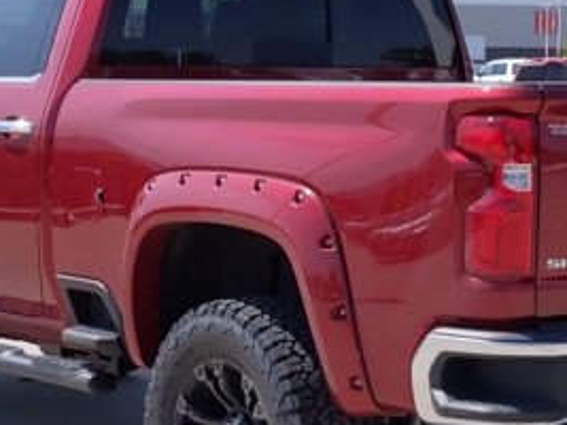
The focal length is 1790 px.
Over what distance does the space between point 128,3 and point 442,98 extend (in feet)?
6.58

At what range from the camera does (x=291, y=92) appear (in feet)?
16.9

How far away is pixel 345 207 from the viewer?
4.96m

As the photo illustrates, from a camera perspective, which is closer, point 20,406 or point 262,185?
point 262,185

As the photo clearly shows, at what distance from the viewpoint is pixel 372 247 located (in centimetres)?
488

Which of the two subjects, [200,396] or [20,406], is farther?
[20,406]

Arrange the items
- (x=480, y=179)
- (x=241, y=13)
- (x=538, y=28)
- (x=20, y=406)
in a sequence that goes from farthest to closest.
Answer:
(x=538, y=28) > (x=20, y=406) > (x=241, y=13) > (x=480, y=179)

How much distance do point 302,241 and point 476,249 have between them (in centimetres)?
61

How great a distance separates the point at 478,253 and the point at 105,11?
2149 millimetres

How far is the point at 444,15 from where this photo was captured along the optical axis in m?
7.28

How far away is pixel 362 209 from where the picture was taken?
4.91 m

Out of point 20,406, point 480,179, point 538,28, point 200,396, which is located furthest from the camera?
point 538,28

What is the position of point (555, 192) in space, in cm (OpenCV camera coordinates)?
(70, -5, 462)

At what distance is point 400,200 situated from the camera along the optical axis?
479cm

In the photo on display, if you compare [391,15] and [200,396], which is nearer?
[200,396]

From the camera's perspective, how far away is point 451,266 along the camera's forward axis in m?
4.67

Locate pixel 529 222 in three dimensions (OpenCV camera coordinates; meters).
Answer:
(0.63, 0.02, 4.59)

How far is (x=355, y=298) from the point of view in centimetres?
495

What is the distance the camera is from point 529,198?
181 inches

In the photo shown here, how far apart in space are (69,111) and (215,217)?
931 millimetres

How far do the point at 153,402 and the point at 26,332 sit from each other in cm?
96

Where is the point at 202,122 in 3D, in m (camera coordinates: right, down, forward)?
(-0.25, -0.28, 5.48)

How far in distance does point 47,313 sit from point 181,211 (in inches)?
41.8
